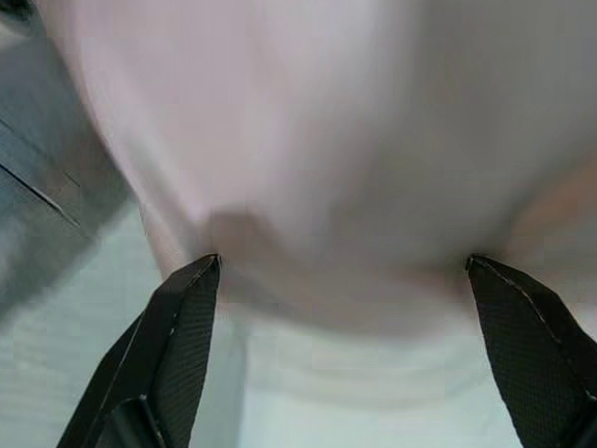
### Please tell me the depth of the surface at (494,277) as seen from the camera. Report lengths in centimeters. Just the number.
9.0

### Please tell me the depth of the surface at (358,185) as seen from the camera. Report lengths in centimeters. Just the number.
8.8

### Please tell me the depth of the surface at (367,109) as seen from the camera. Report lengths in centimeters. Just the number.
7.7

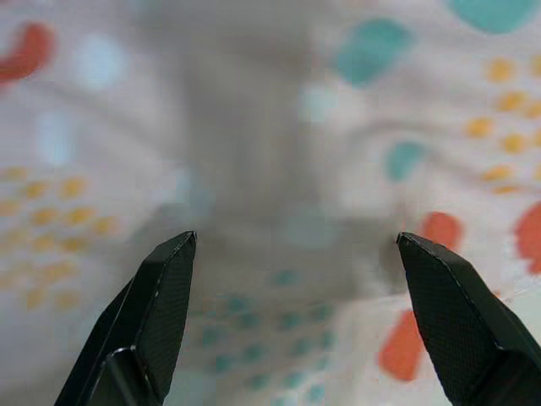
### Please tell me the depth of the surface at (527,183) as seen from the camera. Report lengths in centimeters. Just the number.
10.7

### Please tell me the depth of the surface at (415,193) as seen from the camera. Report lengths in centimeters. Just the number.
11.0

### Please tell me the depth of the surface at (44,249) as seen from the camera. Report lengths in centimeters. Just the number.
10.7

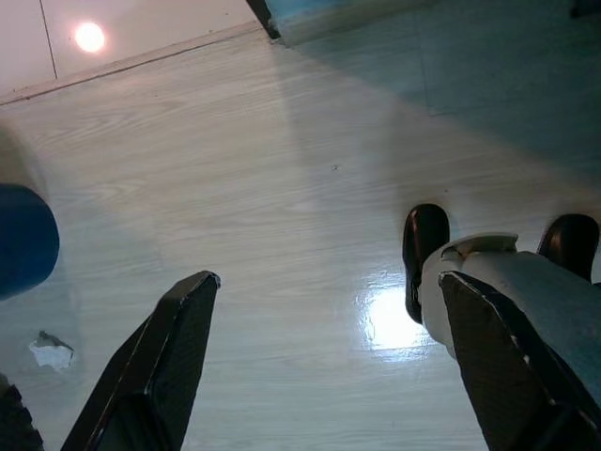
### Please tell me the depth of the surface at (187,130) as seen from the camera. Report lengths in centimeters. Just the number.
68.1

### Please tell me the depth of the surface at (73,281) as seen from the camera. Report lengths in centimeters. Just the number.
75.3

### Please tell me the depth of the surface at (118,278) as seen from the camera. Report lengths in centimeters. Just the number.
73.0

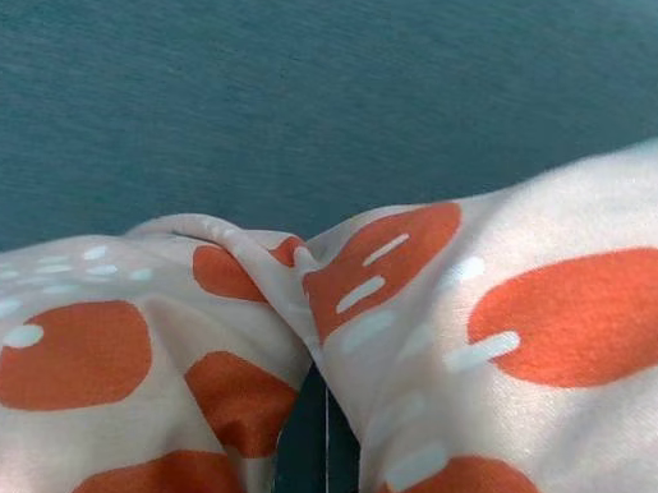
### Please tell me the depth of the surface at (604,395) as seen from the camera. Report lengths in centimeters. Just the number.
5.5

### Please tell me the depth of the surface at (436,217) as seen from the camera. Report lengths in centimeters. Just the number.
8.5

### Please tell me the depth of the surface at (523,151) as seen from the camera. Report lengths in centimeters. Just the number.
24.8

